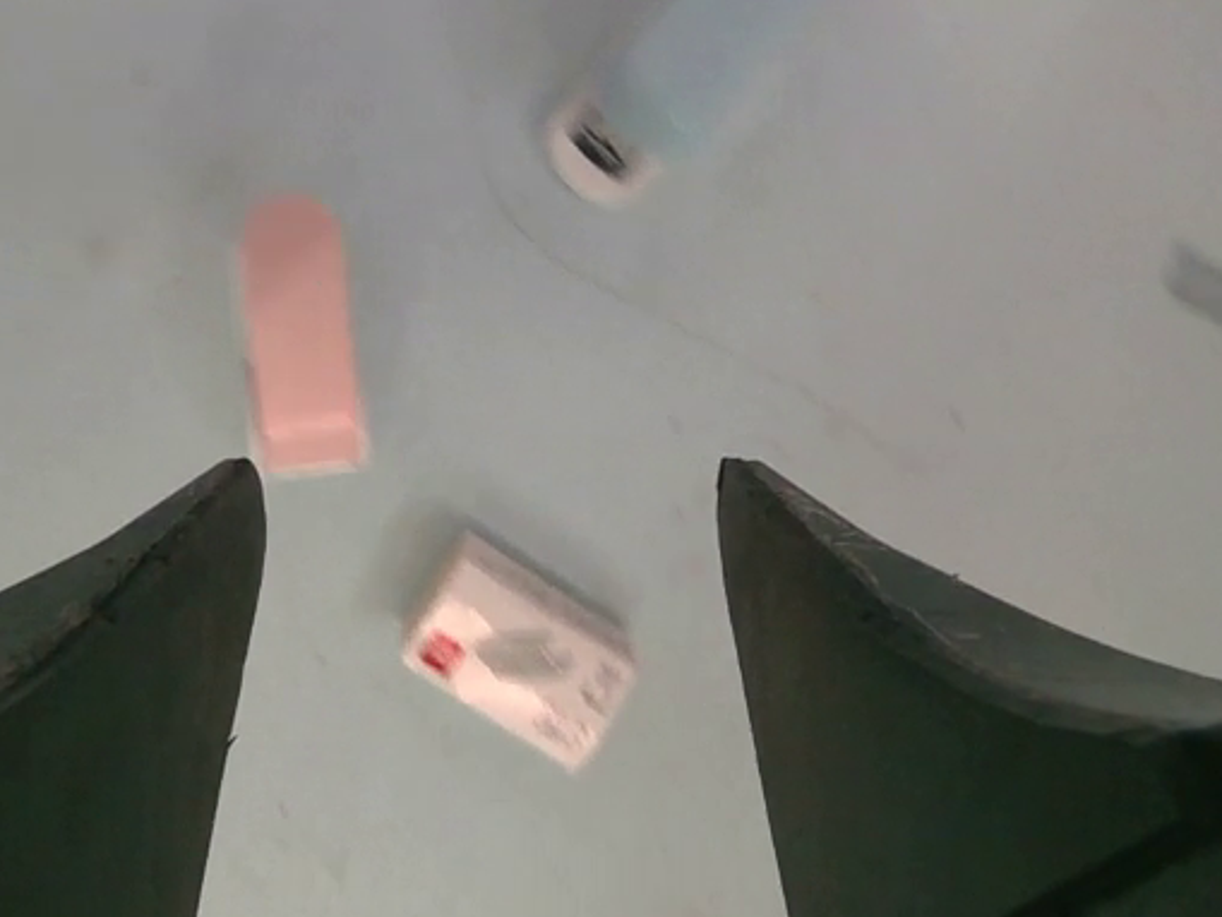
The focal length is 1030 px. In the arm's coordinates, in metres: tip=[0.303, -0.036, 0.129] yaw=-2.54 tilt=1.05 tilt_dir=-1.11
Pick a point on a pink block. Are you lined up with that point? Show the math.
Pink block: pixel (306, 418)
Where the gripper would land if lowered straight down: (383, 502)
Gap right in the image ≈ -0.022 m
Gap up in the image ≈ 0.017 m
Image right, in the arm's axes = (cos(yaw), sin(yaw)) = (cos(-2.54), sin(-2.54)) = (-0.824, -0.566)
Image up, in the arm's axes = (-sin(yaw), cos(yaw)) = (0.566, -0.824)
Move = gap right × image right + gap up × image up = -0.022 × (-0.824, -0.566) + 0.017 × (0.566, -0.824) = (0.028, -0.002) m
New position = tip + move = (0.303, -0.036) + (0.028, -0.002) = (0.331, -0.038) m
Distance to move = √(0.028² + (-0.002)²) = 0.028 m
Lined up (within 0.02 m)? 0.028 ≥ 0.02, so no
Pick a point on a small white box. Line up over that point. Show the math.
Small white box: pixel (512, 646)
Where the gripper would land if lowered straight down: (383, 502)
Gap right in the image ≈ 0.029 m
Gap up in the image ≈ -0.035 m
Image right, in the arm's axes = (cos(yaw), sin(yaw)) = (cos(-2.54), sin(-2.54)) = (-0.824, -0.566)
Image up, in the arm's axes = (-sin(yaw), cos(yaw)) = (0.566, -0.824)
Move = gap right × image right + gap up × image up = 0.029 × (-0.824, -0.566) + (-0.035) × (0.566, -0.824) = (-0.044, 0.012) m
New position = tip + move = (0.303, -0.036) + (-0.044, 0.012) = (0.259, -0.024) m
Distance to move = √((-0.044)² + 0.012²) = 0.046 m
Lined up to begin with (within 0.02 m)? 0.046 ≥ 0.02, so no
